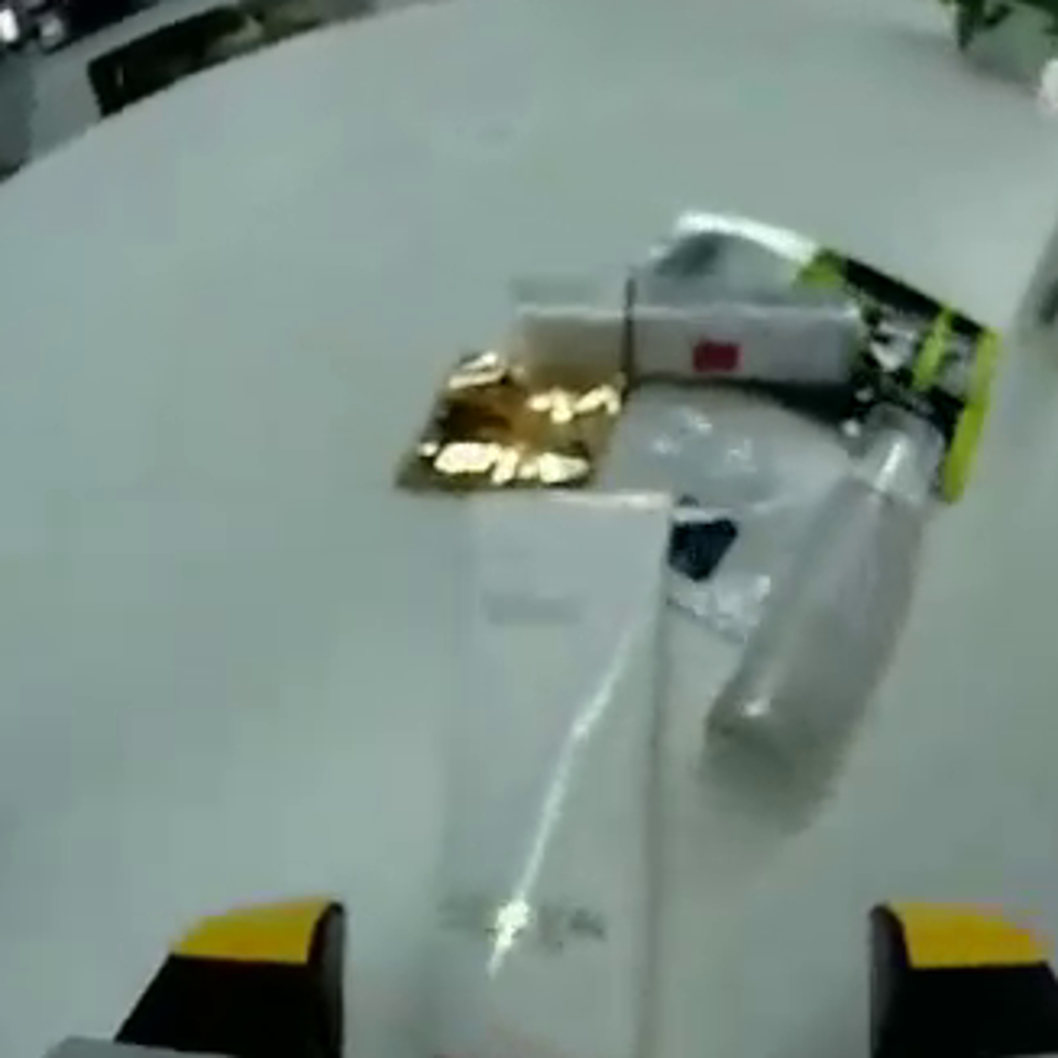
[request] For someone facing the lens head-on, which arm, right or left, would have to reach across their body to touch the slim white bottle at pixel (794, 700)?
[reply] Right
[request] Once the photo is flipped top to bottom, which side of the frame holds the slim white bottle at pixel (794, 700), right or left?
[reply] Right
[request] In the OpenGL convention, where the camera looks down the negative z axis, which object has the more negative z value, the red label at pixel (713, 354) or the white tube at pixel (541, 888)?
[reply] The red label
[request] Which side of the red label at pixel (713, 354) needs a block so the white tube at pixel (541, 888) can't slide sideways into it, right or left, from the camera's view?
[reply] Left
